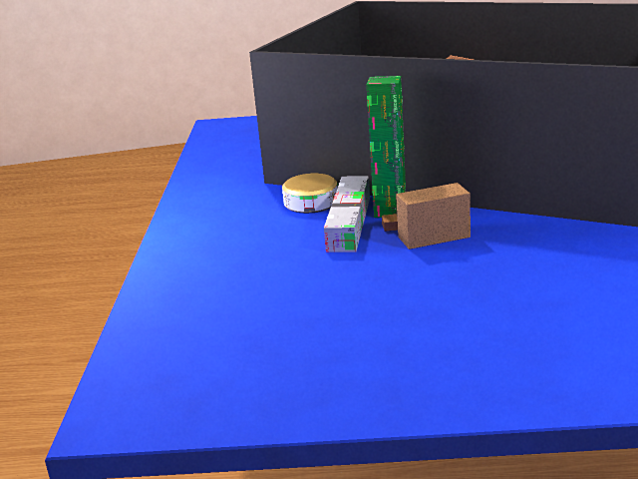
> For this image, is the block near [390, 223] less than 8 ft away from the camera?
yep
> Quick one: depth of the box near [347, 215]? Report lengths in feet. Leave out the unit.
4.0
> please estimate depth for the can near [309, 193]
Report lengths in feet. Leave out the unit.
4.3
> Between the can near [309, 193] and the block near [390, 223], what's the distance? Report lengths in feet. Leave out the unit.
0.5
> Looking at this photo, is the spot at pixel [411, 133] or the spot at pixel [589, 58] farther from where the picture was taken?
spot at pixel [589, 58]
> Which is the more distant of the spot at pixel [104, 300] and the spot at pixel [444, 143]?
spot at pixel [104, 300]
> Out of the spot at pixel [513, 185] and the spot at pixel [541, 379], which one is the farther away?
spot at pixel [513, 185]
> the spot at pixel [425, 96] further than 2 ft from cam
yep
